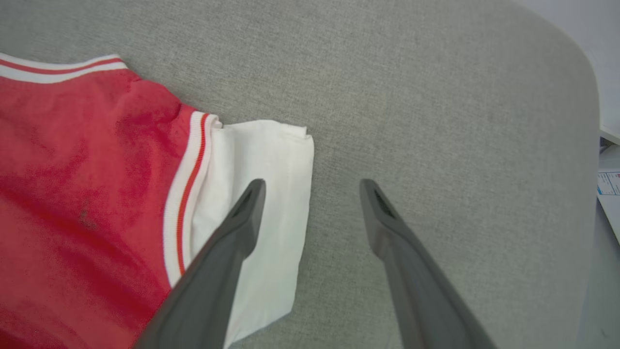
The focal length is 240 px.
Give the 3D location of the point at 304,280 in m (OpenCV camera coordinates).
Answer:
(-0.003, 0.072, 0.157)

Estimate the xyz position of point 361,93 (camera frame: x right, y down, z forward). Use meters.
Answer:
(0.039, -0.060, 0.178)

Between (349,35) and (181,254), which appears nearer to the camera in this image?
(181,254)

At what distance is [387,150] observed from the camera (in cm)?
17.6

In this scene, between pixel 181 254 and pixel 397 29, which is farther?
pixel 397 29

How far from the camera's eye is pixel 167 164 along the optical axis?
0.14 meters

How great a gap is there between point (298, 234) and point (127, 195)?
0.351 ft

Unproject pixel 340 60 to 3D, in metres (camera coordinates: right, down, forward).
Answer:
(0.024, -0.086, 0.179)

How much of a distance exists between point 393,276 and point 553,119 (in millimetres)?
263

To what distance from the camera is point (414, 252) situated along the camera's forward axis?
0.07 m

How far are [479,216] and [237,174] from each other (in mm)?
187

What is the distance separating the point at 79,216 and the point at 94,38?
0.394 feet

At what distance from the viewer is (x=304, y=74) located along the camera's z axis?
0.17m

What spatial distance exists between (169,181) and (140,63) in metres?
0.09

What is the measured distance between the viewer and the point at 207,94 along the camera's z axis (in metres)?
0.16

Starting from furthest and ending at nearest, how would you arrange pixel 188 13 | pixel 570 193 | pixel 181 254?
pixel 570 193
pixel 188 13
pixel 181 254

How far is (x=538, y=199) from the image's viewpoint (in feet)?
0.64

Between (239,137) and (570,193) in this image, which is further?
(570,193)

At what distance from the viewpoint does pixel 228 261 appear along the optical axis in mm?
70

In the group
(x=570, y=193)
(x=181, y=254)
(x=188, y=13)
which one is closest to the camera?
(x=181, y=254)

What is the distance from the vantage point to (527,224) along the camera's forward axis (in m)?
0.19

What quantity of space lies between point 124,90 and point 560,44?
1.340ft

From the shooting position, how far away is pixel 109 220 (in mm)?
136
